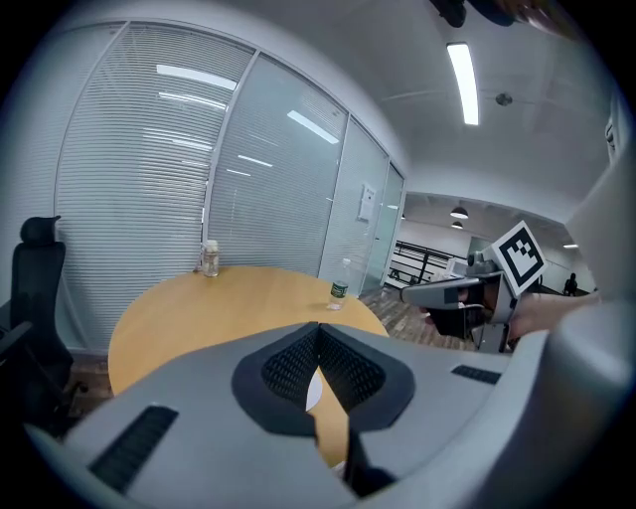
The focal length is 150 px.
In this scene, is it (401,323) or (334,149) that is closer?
(334,149)

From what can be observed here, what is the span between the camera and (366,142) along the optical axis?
1.598 m

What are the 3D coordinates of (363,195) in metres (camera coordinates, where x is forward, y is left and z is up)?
(1.805, -0.567, 0.742)

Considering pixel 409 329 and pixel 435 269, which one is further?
pixel 435 269

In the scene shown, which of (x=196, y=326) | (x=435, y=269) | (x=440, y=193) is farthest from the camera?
(x=435, y=269)

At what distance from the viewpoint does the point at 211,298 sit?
50.3 centimetres

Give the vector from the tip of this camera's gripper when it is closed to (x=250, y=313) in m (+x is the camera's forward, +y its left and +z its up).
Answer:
(0.375, 0.249, -0.162)

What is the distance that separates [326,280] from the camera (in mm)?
1724

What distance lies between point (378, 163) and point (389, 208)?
0.877 m

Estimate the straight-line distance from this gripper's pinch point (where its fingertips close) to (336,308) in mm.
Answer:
552

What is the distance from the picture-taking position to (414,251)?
3.081 m

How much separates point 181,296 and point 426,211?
5.602m

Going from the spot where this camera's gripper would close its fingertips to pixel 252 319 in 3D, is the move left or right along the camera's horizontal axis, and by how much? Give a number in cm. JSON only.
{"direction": "left", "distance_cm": 23.0}

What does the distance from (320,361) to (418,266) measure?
371.0cm

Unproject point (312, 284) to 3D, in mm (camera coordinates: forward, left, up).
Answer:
(837, 36, -180)

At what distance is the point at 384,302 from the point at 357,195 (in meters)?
1.791

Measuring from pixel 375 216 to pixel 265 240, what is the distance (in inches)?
67.57

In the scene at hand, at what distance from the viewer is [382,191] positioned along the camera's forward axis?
7.045ft

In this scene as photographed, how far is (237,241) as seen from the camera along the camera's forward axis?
0.931 m

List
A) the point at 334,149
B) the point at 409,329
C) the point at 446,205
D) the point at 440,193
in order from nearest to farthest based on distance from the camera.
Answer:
the point at 334,149 < the point at 409,329 < the point at 440,193 < the point at 446,205

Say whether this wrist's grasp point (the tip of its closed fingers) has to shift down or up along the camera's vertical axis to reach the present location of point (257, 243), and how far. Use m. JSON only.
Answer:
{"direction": "up", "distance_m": 0.127}

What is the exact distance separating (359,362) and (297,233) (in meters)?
1.234

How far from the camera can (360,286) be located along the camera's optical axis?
2415 millimetres

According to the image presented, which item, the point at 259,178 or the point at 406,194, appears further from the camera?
the point at 406,194

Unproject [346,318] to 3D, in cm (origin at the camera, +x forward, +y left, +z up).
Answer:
(57.0, -11.1, -26.4)

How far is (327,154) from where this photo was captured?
1.254 metres

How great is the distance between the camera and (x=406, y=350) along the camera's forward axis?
6.4cm
